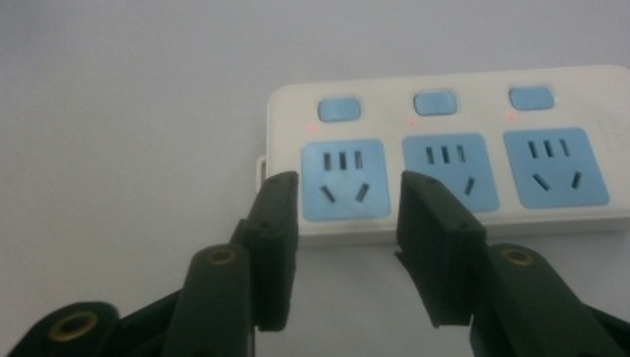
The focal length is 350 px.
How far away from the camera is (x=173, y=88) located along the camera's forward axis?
19.8cm

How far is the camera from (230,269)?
0.065m

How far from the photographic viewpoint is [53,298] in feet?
0.523

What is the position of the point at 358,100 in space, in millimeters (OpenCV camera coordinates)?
(19, -35, 155)

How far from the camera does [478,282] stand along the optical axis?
0.232 ft

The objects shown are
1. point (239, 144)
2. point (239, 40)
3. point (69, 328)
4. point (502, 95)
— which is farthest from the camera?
point (239, 40)

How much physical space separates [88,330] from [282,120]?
113mm

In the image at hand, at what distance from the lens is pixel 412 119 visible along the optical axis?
150 mm

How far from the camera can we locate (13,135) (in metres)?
0.192

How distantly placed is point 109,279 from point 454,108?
174 millimetres

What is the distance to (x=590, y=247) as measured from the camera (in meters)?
0.154

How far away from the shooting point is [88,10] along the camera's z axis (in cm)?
22.4

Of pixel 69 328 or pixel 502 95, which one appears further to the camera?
pixel 502 95

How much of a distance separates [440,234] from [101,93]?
0.204 m

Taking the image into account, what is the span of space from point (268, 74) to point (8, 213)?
0.151 m

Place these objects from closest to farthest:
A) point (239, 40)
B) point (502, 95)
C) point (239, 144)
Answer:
point (502, 95)
point (239, 144)
point (239, 40)

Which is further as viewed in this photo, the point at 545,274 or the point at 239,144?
the point at 239,144

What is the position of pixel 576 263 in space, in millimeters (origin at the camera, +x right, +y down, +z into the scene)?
(116, 38, 152)

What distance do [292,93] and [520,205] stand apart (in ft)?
0.346

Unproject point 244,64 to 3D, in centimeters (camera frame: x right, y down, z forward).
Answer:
(-4.1, -6.6, 20.1)

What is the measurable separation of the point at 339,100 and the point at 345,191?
0.141ft

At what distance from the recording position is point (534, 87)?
0.153m
